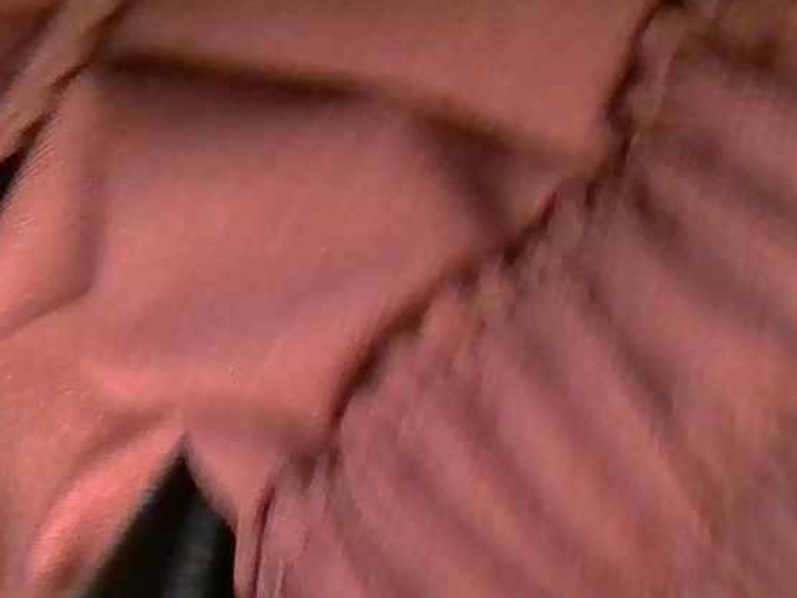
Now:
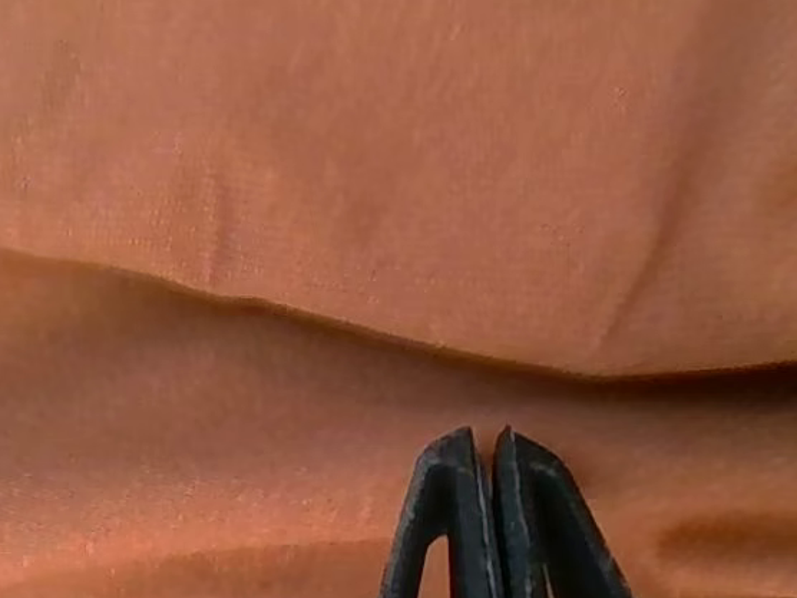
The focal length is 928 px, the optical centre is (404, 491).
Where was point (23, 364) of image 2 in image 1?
out of view
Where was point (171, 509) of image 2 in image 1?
out of view
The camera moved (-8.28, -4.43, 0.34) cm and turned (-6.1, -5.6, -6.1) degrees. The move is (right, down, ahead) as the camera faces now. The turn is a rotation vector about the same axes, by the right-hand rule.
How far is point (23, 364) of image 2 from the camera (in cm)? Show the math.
In image 1: out of view, so can't triangulate
Depth: about 17.4 cm
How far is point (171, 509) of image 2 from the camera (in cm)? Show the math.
In image 1: out of view, so can't triangulate
Depth: about 16.8 cm
